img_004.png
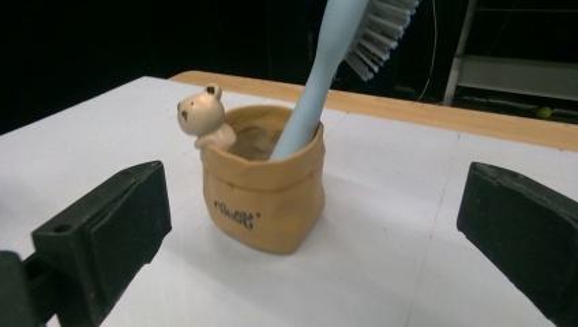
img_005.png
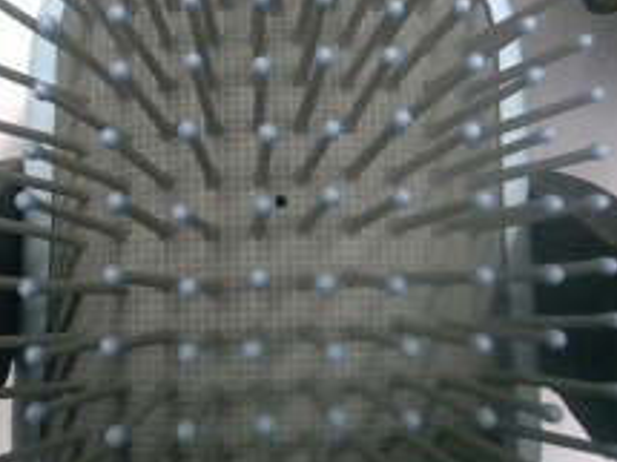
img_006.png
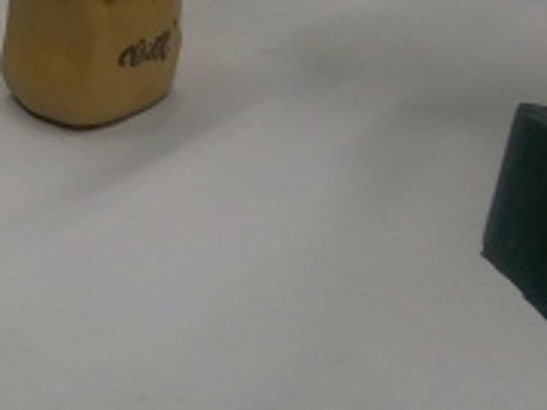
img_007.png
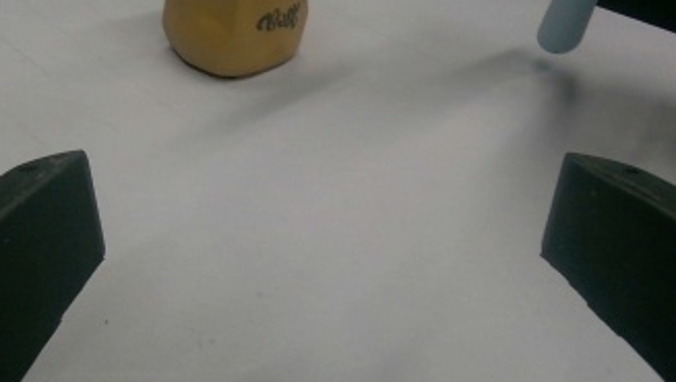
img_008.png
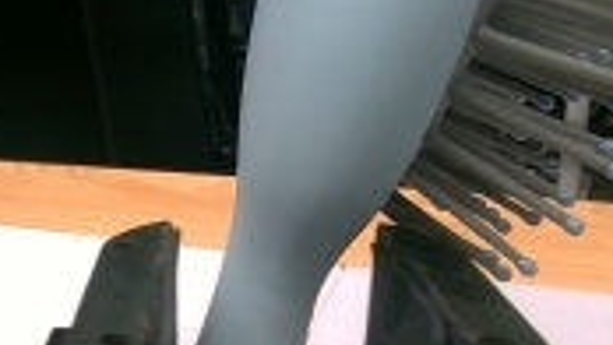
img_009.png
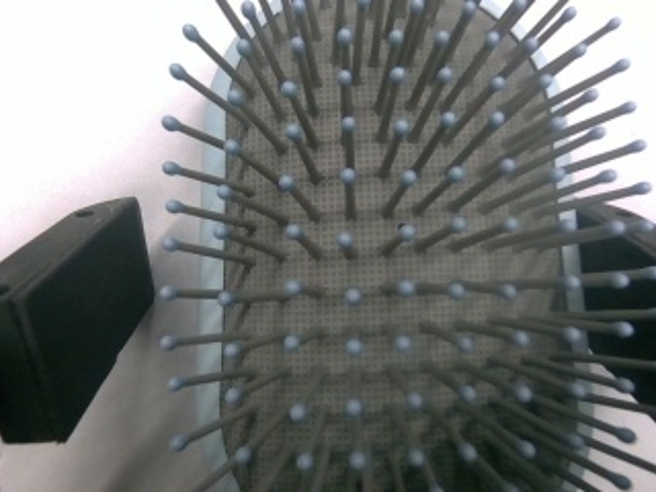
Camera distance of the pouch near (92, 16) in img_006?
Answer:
25.0 cm
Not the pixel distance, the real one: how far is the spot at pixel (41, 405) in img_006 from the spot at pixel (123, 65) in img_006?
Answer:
15.1 cm
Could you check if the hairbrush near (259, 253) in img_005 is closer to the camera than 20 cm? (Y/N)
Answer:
Y
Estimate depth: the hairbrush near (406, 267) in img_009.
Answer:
7.5 cm
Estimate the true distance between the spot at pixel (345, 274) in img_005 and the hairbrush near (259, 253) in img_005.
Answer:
1.2 cm
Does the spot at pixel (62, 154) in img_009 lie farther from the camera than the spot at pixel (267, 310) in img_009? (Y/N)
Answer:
Y
